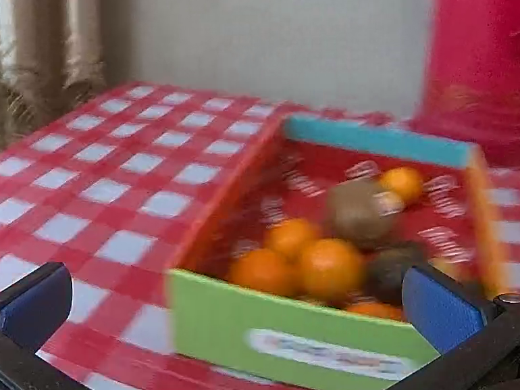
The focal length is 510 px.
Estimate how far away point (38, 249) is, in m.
0.330
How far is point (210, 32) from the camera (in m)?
0.700
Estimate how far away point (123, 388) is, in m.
0.227
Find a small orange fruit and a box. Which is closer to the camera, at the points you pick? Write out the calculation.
Small orange fruit: at (263, 268), depth ~ 27.4 cm
Box: at (331, 351), depth ~ 21.5 cm
Compare the depths: 21.5 < 27.4
Closer: box
